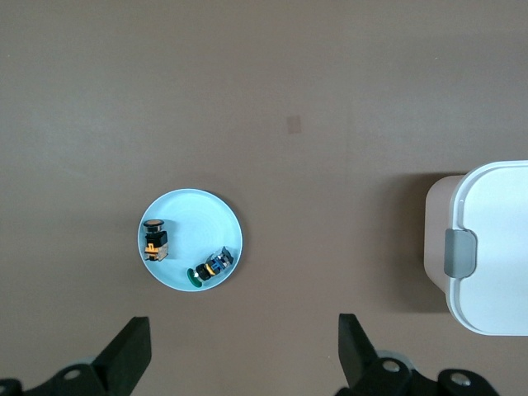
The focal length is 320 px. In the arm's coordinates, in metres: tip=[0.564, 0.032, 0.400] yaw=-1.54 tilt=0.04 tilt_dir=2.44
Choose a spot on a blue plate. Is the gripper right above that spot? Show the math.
Blue plate: pixel (176, 211)
Going straight down, the gripper lands at: (267, 209)
Gap right in the image: about -0.161 m
Gap up in the image: about -0.001 m
Image right, in the arm's axes = (cos(yaw), sin(yaw)) = (cos(-1.54), sin(-1.54)) = (0.031, -1.000)
Image up, in the arm's axes = (-sin(yaw), cos(yaw)) = (1.000, 0.031)
Move = gap right * image right + gap up * image up = -0.161 * (0.031, -1.000) + (-0.001) * (1.000, 0.031) = (-0.006, 0.161) m
New position = tip + move = (0.564, 0.032) + (-0.006, 0.161) = (0.558, 0.193) m
Distance to move = sqrt((-0.006)^2 + 0.161^2) = 0.161 m
Lined up (within 0.02 m)? 0.161 >= 0.02, so no
